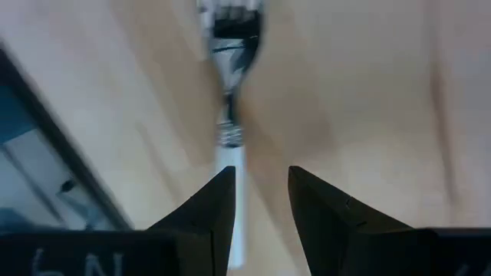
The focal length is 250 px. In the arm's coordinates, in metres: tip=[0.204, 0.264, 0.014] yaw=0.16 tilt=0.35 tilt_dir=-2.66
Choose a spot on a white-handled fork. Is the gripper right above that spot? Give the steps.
White-handled fork: pixel (231, 146)
Going straight down, the gripper lands at: (276, 163)
Error right in the picture ≈ -0.021 m
Error up in the picture ≈ 0.008 m
Picture right, in the arm's axes = (cos(yaw), sin(yaw)) = (cos(0.16), sin(0.16)) = (0.987, 0.159)
Picture up, in the arm's axes = (-sin(yaw), cos(yaw)) = (-0.159, 0.987)
Move = error right * picture right + error up * picture up = -0.021 * (0.987, 0.159) + 0.008 * (-0.159, 0.987) = (-0.022, 0.005) m
Goal = tip + move = (0.204, 0.264) + (-0.022, 0.005) = (0.182, 0.269) m
Length of the move = sqrt((-0.022)^2 + 0.005^2) = 0.023 m
Lined up (within 0.02 m)? 0.023 >= 0.02, so no
